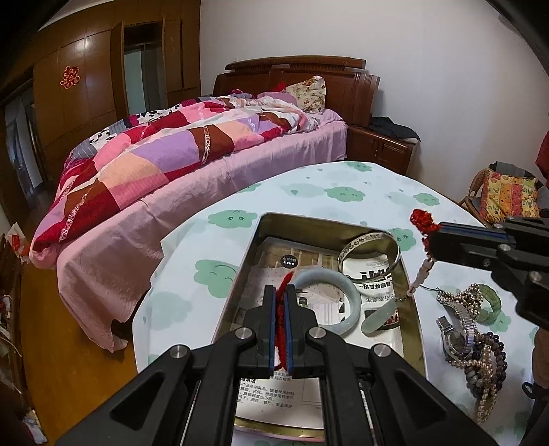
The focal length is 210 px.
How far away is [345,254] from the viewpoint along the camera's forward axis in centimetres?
23.7

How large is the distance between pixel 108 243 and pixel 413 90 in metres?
2.174

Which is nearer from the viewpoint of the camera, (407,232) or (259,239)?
(259,239)

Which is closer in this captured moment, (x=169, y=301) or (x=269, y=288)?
(x=269, y=288)

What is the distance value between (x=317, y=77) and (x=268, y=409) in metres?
1.966

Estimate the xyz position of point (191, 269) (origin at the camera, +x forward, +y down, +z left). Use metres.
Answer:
(0.214, 0.036, 0.092)

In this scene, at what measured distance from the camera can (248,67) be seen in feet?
6.186

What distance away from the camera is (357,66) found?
1.239m

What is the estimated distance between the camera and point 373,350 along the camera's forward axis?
6.5cm

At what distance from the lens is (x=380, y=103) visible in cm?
142.7

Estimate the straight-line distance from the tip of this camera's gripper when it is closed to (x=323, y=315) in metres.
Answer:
0.080

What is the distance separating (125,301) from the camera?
0.598 m

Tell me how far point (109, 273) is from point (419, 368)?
784 mm

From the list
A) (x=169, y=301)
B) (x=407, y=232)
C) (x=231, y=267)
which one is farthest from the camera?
(x=407, y=232)

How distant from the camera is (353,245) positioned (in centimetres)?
23.4

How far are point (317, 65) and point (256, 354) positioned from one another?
214.8cm

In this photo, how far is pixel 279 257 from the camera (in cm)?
23.6

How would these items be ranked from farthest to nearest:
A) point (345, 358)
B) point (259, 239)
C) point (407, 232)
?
1. point (407, 232)
2. point (259, 239)
3. point (345, 358)

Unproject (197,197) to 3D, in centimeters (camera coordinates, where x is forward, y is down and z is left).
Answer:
(73.1, -14.3, 29.2)

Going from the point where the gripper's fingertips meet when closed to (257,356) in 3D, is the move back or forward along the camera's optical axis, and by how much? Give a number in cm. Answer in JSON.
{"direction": "back", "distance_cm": 6.1}

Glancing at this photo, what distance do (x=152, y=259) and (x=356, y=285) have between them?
0.690m

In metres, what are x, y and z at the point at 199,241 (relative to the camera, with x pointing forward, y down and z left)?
(0.245, 0.006, 0.093)

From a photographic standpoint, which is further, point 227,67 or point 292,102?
point 227,67

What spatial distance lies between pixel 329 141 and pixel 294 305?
4.691 feet

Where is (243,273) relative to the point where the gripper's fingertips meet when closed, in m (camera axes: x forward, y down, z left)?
(0.051, -0.003, 0.029)

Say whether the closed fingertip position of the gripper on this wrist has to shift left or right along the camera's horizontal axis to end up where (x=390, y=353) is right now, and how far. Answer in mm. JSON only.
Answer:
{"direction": "right", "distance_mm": 43}

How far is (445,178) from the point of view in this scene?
4.525 ft
